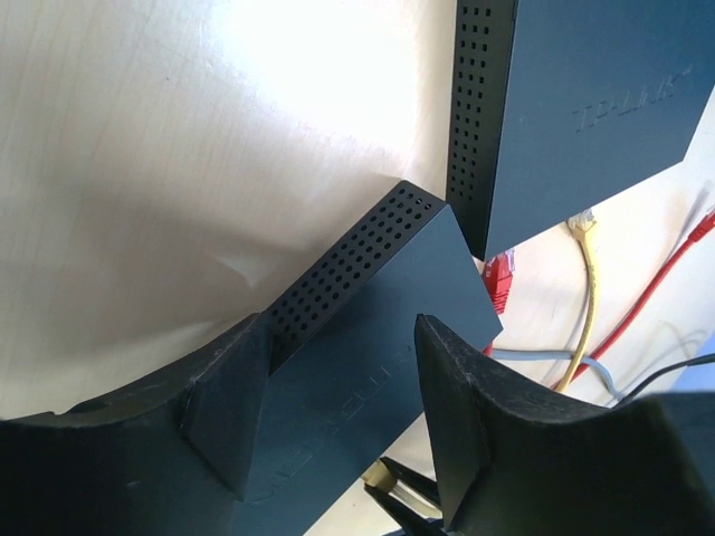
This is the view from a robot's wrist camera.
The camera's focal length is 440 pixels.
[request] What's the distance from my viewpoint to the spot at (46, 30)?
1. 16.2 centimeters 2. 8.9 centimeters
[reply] 2
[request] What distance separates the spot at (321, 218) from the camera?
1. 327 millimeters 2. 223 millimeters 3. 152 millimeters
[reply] 3
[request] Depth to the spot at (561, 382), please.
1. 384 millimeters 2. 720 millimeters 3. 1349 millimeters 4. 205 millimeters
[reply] 1
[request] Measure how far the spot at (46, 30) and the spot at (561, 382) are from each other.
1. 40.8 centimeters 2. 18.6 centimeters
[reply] 1
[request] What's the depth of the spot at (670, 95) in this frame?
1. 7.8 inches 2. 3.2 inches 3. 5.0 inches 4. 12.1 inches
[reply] 1
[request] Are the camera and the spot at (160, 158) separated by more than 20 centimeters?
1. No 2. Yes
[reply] 1
